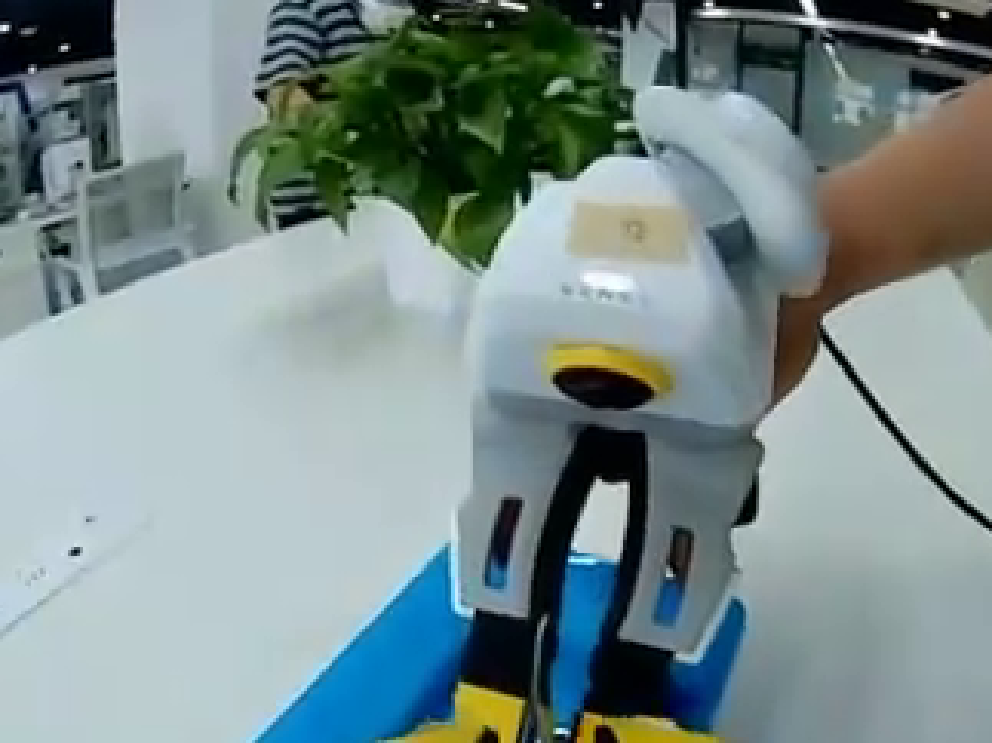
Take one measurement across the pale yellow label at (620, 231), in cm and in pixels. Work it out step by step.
Real span ≈ 2.4 cm
Opposite edges: (572, 229), (689, 235)
Span in the image = √((689 - 572)² + (235 - 229)²) = 117 px
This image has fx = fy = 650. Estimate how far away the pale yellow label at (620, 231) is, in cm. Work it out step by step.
Distance = focal length × real span / span in the image = 650 × 2.4 / 117 = 13.3 cm
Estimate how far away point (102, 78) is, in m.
3.842
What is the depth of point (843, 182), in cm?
20.8
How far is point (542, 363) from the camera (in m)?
0.139
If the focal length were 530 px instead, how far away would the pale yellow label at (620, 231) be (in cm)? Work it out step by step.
Distance = focal length × real span / span in the image = 530 × 2.4 / 117 = 10.9 cm
